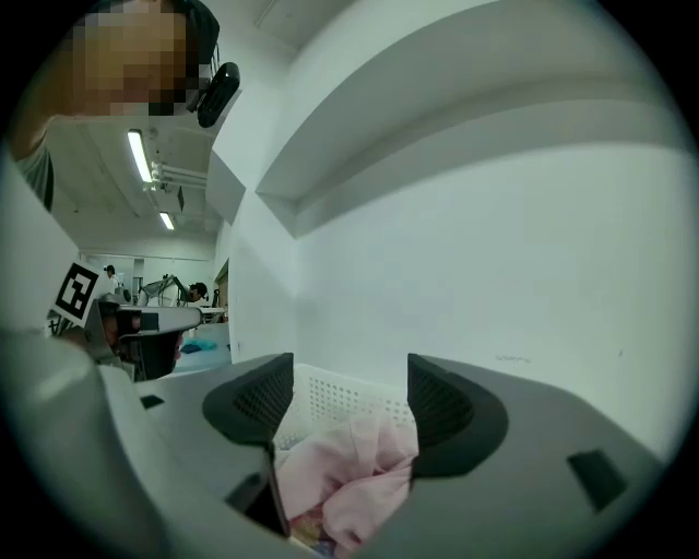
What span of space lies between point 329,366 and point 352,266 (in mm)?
272

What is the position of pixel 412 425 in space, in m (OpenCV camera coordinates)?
(0.105, 0.248, 0.210)

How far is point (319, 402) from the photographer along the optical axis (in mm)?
308

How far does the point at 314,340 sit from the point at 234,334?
245 millimetres

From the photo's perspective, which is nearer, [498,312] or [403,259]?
[498,312]

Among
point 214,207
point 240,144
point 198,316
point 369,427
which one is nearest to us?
point 198,316

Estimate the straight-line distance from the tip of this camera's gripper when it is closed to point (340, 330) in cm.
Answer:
29.0

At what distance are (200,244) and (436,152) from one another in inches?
228.94

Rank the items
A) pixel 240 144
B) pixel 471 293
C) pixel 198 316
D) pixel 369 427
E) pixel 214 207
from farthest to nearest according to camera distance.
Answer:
pixel 214 207, pixel 240 144, pixel 369 427, pixel 471 293, pixel 198 316

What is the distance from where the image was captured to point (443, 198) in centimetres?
23.0

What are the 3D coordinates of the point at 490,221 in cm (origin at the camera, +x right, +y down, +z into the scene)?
(19.7, -7.7, 18.2)

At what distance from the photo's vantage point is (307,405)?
0.32 meters

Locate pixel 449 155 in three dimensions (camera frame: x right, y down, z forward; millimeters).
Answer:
(169, -204, 216)

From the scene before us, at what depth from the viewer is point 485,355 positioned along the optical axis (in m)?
0.18

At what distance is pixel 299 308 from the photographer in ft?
1.73

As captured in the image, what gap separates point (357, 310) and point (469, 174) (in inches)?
12.73

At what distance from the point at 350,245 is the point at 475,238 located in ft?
0.82

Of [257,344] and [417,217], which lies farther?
[257,344]

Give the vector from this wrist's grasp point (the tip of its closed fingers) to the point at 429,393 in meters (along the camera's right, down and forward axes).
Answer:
(0.045, 0.002, -0.043)

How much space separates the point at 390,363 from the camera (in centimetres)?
28.4

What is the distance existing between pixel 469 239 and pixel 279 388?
27.2 centimetres

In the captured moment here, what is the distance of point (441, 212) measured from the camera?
9.17 inches

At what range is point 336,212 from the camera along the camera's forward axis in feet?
1.36

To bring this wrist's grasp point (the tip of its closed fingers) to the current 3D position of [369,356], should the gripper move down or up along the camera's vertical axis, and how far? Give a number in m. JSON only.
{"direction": "down", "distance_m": 0.112}

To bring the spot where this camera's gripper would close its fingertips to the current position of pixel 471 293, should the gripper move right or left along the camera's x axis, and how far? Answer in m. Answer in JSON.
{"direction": "right", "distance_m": 0.178}

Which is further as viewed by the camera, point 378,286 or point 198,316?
point 378,286

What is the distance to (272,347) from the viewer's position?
0.49 meters
